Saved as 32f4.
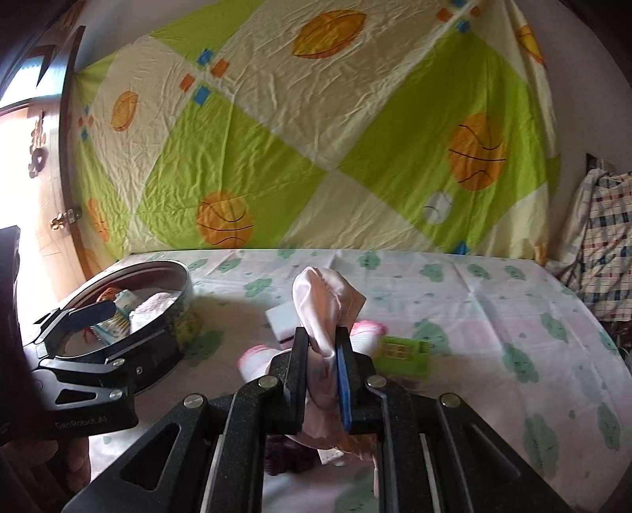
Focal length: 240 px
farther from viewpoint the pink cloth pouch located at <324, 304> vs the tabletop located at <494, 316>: the tabletop
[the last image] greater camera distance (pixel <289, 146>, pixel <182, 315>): pixel <289, 146>
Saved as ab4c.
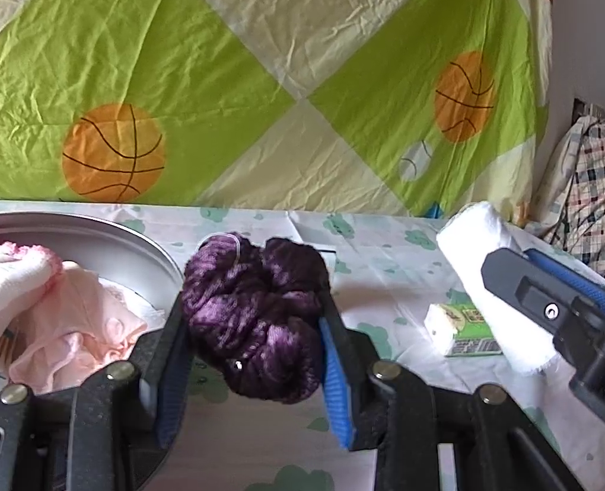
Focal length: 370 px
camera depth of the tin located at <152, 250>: 0.246 m
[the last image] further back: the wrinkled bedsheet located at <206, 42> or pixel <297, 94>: pixel <297, 94>
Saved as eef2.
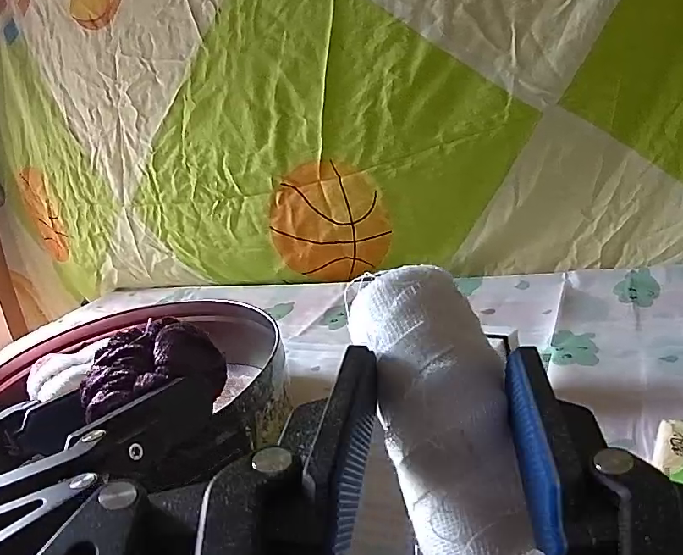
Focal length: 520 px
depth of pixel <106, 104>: 0.641 m
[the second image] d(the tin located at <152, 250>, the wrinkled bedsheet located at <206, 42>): 0.285 m
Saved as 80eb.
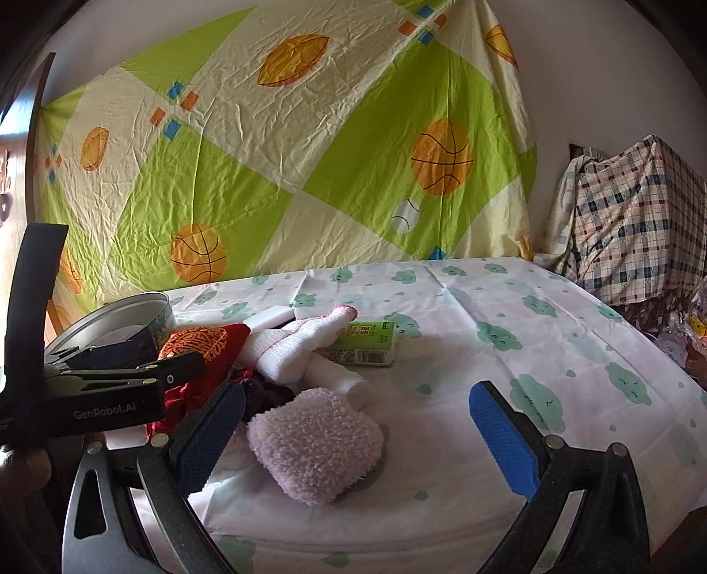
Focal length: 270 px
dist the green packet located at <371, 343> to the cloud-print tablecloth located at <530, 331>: 0.190 m
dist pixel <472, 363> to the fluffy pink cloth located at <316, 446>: 0.169 m
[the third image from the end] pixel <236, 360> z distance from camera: 0.094 m
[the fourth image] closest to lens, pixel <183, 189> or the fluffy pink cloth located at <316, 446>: the fluffy pink cloth located at <316, 446>
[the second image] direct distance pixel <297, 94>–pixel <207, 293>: 0.412 m
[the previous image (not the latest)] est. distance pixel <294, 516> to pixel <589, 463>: 0.048 m
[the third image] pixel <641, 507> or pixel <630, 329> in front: pixel <641, 507>
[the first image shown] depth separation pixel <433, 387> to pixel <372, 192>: 0.255 m
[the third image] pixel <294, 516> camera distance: 0.075 m
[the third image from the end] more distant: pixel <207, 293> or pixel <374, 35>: pixel <374, 35>
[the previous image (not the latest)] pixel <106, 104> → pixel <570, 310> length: 0.630 m
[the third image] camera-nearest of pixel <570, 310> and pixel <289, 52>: pixel <570, 310>
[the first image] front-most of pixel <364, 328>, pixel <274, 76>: pixel <364, 328>
